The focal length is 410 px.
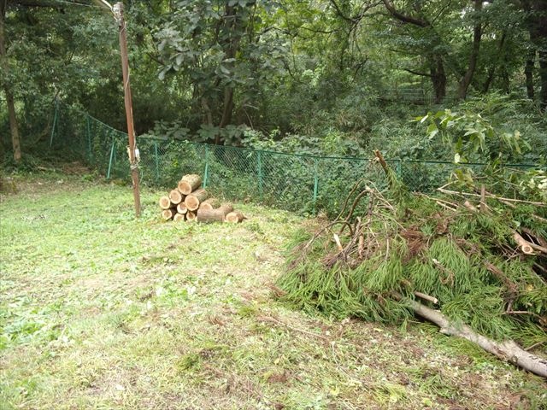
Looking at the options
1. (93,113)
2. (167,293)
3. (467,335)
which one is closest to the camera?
(467,335)

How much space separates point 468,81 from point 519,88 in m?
1.50

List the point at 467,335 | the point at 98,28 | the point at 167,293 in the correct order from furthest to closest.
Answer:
the point at 98,28, the point at 167,293, the point at 467,335

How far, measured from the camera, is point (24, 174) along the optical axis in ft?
35.6

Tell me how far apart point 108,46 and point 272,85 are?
4604mm

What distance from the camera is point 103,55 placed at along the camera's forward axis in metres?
11.0

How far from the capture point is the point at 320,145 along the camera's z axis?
8.48m

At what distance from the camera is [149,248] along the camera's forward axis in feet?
18.8

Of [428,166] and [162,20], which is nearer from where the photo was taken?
[428,166]

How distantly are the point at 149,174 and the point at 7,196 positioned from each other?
318 cm

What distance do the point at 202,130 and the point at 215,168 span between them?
1947mm

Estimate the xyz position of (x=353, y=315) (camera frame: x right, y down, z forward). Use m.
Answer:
(0.75, 1.04, 3.85)

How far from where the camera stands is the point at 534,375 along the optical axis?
320 centimetres

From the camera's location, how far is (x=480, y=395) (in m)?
2.93

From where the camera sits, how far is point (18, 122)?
41.0 feet

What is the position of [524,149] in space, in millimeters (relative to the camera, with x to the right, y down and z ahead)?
(3806, -836, 6219)

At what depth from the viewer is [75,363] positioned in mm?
3023

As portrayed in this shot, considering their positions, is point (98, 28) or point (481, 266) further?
point (98, 28)

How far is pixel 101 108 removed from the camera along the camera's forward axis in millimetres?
12945

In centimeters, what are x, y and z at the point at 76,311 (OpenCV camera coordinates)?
(-189, 102, 392)

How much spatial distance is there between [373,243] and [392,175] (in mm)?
789

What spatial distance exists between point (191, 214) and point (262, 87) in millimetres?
5350
